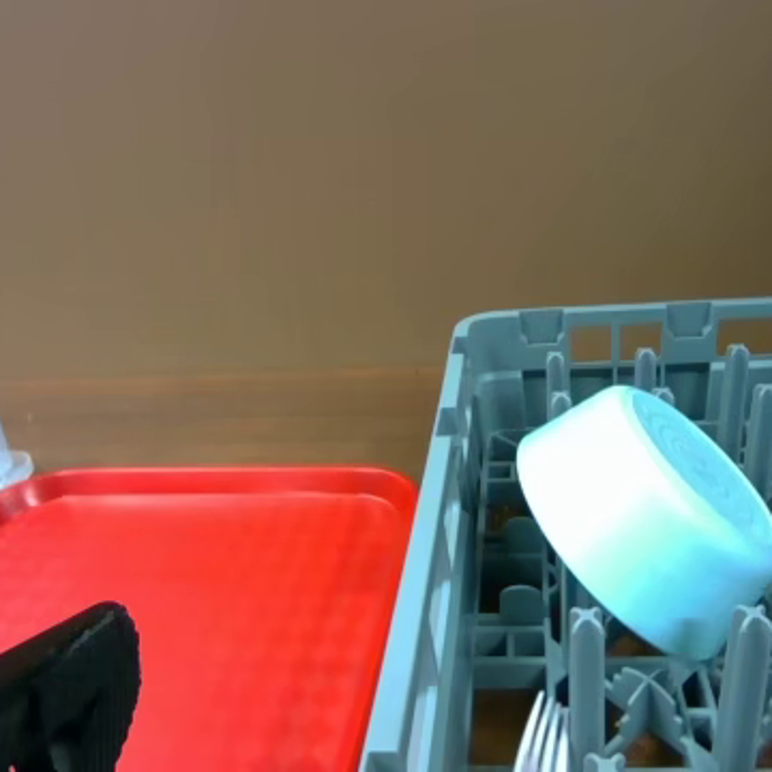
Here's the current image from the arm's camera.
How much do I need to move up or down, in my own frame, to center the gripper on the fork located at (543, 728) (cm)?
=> 14.5 cm down
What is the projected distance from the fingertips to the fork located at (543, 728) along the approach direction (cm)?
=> 10.4 cm
